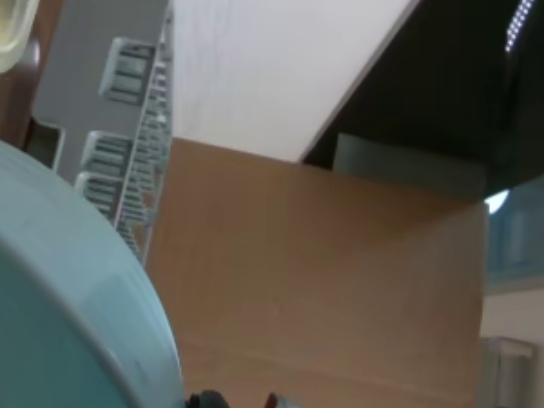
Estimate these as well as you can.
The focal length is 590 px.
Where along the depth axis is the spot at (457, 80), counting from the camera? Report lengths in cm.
93.4 centimetres, roughly.
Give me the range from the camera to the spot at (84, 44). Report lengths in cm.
That's 53.3 centimetres.
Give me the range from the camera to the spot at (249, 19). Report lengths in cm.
I'd estimate 77.4 centimetres.
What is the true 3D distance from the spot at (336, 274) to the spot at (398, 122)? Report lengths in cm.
About 33.1 centimetres apart.
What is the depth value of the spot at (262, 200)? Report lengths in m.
It's roughly 1.223 metres from the lens.
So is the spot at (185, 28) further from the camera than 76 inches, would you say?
no
